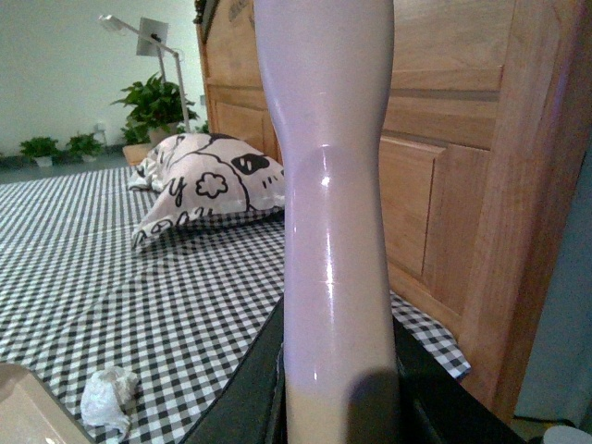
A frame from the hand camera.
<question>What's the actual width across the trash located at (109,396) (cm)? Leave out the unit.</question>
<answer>5.8</answer>
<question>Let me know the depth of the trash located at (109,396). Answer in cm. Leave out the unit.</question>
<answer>40.5</answer>
